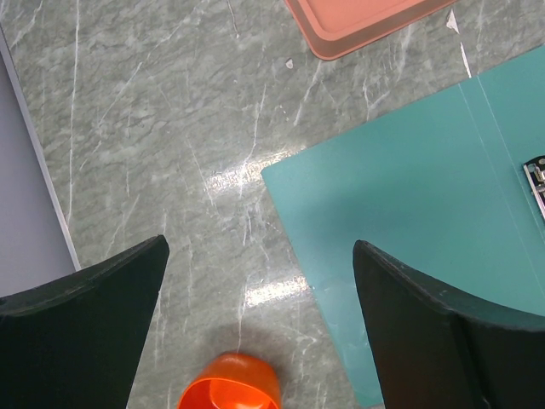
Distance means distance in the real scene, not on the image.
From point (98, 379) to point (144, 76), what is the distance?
1.232 ft

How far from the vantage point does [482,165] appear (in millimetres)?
357

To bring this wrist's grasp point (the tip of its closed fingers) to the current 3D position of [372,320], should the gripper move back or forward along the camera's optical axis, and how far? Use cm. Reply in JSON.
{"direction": "back", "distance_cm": 2.9}

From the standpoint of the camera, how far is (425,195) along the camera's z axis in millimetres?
366

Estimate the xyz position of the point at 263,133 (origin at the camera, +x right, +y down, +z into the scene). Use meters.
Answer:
(-0.009, -0.084, 0.381)

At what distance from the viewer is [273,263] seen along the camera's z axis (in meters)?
0.39

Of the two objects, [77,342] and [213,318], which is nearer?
[77,342]

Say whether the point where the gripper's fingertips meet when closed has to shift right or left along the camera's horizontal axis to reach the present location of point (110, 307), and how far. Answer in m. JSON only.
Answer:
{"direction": "left", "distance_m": 0.042}

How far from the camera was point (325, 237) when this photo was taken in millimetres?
382

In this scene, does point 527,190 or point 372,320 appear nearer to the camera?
point 372,320

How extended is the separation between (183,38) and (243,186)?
7.26 inches

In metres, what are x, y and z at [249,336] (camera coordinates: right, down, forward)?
(-0.026, 0.157, 0.401)

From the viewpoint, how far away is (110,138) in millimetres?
402

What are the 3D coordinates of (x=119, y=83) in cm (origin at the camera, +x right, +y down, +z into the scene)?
(-18.1, -14.7, 39.6)

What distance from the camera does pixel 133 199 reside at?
1.328 feet

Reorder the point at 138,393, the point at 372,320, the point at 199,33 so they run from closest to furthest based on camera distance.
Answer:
the point at 372,320 < the point at 199,33 < the point at 138,393

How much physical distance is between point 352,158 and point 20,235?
397 mm

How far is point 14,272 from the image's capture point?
0.37 meters

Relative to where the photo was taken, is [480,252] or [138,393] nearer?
[480,252]

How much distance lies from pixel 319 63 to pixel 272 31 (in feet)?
0.21

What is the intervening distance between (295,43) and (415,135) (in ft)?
0.55

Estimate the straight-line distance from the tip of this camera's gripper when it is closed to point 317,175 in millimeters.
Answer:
241

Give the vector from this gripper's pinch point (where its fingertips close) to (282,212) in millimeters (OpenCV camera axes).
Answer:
(19, -11, 236)

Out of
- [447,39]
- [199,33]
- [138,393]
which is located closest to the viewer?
[447,39]

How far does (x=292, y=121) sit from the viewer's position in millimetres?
376

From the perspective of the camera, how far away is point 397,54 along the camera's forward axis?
1.176 feet
